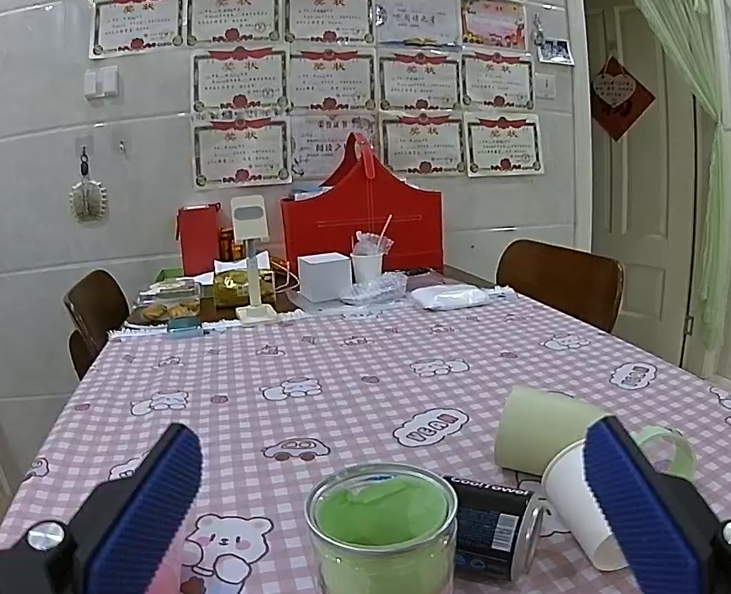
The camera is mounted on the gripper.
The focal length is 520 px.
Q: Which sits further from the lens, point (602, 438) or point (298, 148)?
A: point (298, 148)
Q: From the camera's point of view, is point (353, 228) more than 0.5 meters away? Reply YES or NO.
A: YES
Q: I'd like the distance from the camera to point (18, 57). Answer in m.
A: 1.16 meters
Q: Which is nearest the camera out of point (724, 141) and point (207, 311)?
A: point (207, 311)
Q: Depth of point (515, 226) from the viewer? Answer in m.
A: 1.69 meters
